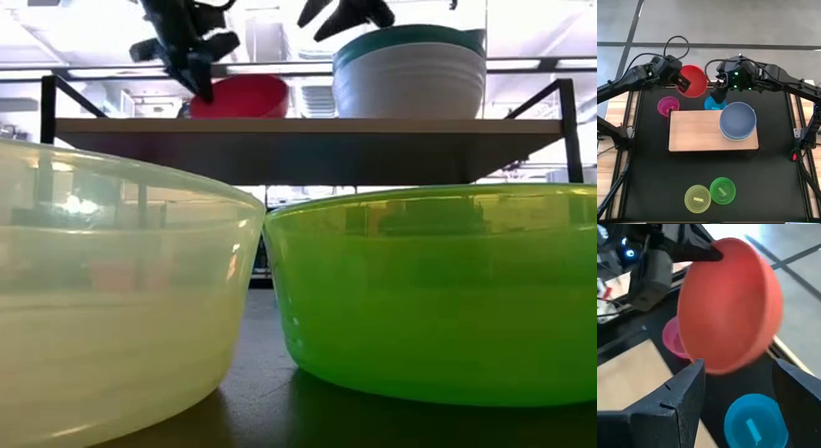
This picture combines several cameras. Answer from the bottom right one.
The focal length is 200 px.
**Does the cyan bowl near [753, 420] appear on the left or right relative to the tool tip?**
I'm going with right.

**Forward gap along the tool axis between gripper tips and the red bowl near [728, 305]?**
7.4 inches.

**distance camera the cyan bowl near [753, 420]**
About 16.7 inches from the camera.

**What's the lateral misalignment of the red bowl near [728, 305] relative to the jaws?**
Maybe 0.2 inches left.

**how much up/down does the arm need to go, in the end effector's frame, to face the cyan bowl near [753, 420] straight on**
Around 10.2 inches down, I think.

